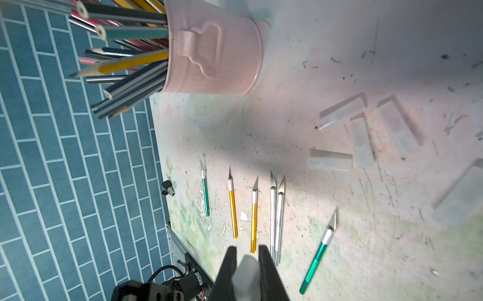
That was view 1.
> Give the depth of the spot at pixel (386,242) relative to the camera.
15.4 cm
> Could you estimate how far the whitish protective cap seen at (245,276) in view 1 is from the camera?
7.3 cm
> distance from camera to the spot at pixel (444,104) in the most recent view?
11.5 cm
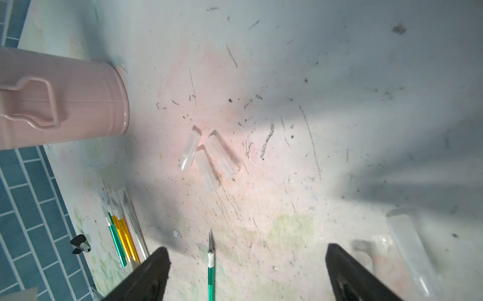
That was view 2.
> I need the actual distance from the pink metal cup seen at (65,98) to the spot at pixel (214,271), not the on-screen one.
24.1 cm
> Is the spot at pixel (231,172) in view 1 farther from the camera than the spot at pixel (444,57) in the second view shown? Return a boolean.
true
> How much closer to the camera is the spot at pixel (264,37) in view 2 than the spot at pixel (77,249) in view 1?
43.7 cm
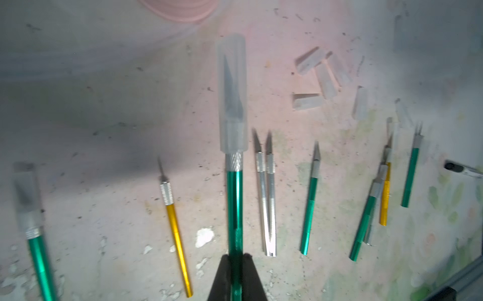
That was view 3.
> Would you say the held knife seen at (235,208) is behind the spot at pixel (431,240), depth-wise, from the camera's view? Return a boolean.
false
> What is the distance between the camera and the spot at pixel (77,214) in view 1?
54.4 cm
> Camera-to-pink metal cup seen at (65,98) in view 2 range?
17.1 cm
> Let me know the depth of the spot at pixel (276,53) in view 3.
18.5 cm
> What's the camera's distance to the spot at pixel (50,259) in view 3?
13.6 cm
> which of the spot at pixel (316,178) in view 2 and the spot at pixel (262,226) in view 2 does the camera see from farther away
the spot at pixel (262,226) in view 2
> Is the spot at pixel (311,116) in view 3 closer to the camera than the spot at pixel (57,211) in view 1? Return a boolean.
true
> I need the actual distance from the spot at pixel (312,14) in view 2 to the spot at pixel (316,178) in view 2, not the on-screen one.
9.9 cm
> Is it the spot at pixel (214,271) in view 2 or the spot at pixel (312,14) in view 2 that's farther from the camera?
the spot at pixel (214,271) in view 2
